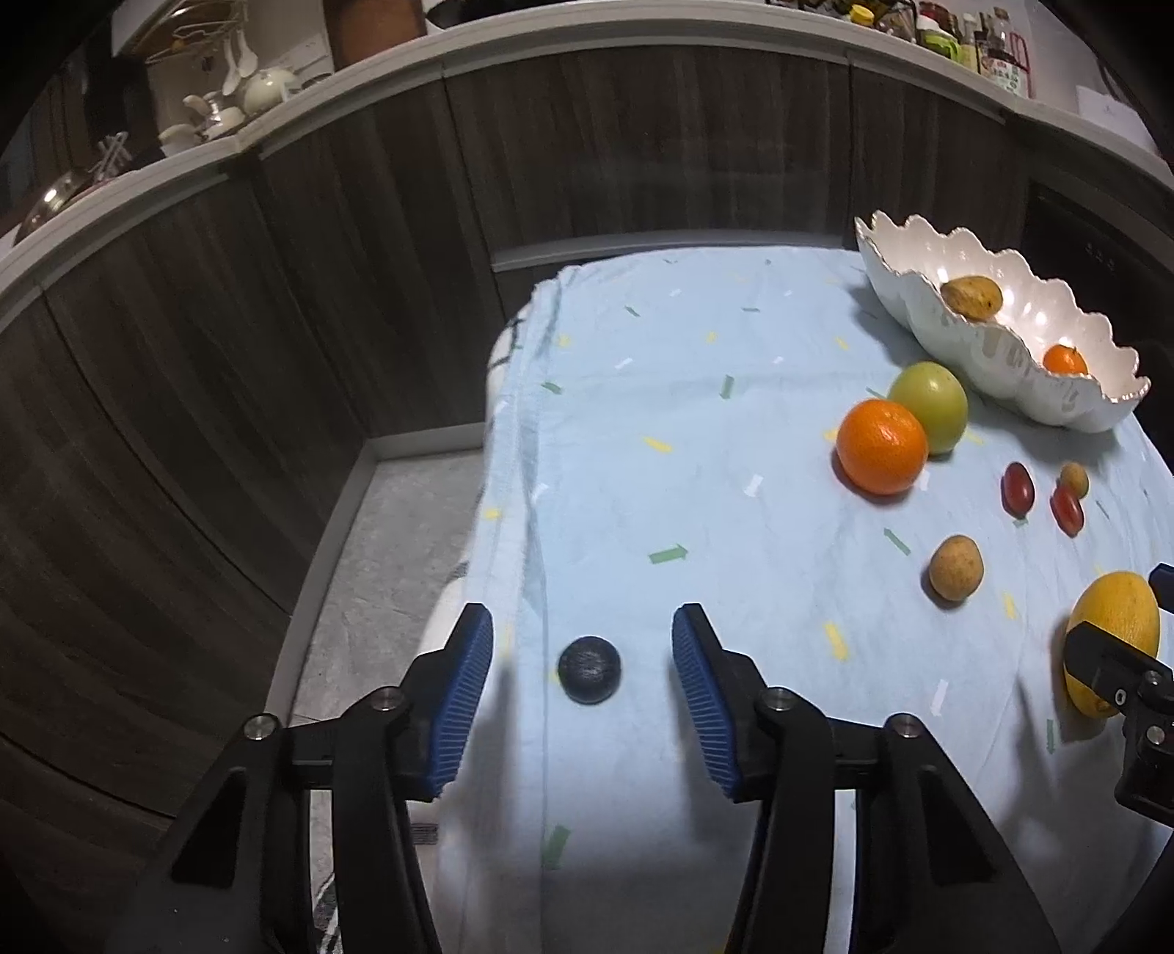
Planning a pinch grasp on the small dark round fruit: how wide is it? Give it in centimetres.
Around 2.0 cm across.

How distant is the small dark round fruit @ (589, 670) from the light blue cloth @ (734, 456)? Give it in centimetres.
My estimate is 11.8 cm.

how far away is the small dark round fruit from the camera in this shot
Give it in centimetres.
Roughly 13.4 cm from the viewpoint.

